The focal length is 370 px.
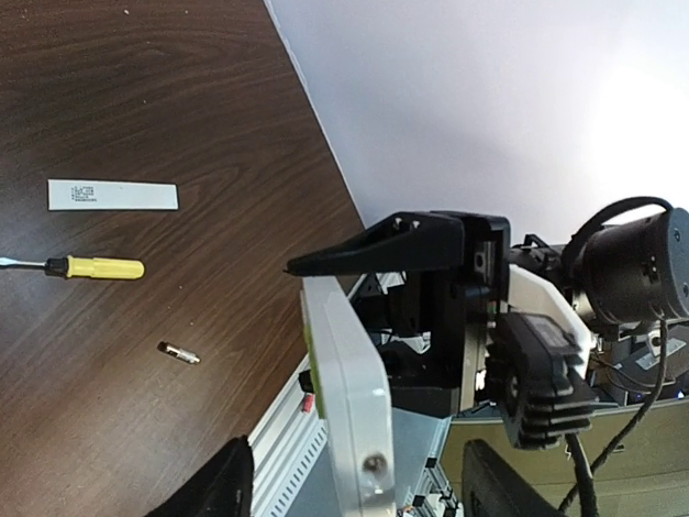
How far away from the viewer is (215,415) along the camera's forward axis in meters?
0.380

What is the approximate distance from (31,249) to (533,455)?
2964 mm

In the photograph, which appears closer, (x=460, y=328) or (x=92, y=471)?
(x=460, y=328)

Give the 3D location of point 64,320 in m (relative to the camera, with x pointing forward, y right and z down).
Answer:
(0.263, -0.250, 0.054)

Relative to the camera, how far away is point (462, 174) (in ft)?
2.224

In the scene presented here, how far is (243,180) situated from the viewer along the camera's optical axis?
489 mm

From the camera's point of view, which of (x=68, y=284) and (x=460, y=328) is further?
(x=68, y=284)

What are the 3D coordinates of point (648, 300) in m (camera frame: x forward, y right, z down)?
(0.137, 0.148, 0.020)

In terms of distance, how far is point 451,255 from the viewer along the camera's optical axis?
0.158m

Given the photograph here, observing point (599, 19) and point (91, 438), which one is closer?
point (91, 438)

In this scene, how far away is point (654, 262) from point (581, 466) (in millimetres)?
101

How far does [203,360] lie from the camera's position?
38.5cm

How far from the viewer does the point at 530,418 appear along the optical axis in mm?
93

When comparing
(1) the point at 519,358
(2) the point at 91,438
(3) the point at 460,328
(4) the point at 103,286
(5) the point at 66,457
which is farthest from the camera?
(4) the point at 103,286

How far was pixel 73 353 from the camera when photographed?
263 millimetres

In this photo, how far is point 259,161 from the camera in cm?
52.4

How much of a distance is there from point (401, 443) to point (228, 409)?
1.527 ft

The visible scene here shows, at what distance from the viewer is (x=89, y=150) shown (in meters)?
0.305

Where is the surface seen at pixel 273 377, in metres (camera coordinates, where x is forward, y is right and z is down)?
(0.469, -0.096, 0.158)

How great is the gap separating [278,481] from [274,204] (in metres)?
0.391

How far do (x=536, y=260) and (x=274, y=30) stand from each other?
644 millimetres

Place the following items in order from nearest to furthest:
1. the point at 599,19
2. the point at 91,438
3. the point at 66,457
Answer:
the point at 66,457 → the point at 91,438 → the point at 599,19

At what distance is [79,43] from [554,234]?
821 mm
